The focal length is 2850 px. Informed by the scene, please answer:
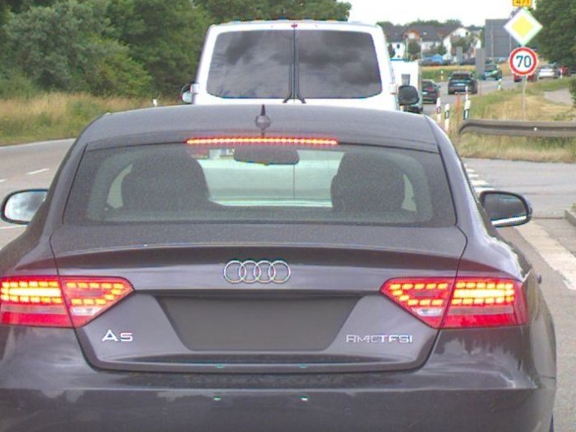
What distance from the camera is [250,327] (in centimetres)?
787

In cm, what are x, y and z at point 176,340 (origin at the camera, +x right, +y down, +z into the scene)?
(-30, 33, 764)

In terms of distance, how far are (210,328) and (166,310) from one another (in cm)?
14

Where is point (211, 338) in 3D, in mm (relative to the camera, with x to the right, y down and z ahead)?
(-209, 333, 7871)

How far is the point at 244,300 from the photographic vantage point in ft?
25.7

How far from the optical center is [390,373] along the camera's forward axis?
309 inches

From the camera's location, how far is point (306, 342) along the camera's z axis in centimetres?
795

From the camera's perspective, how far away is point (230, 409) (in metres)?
7.84

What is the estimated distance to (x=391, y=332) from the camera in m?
7.87

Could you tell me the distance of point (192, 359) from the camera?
783 centimetres

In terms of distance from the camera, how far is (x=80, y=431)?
7.80 m

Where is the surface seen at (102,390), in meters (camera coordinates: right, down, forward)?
(-0.51, 0.48, 7.87)

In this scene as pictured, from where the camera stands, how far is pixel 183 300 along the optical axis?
7.86 meters

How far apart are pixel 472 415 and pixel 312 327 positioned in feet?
1.65
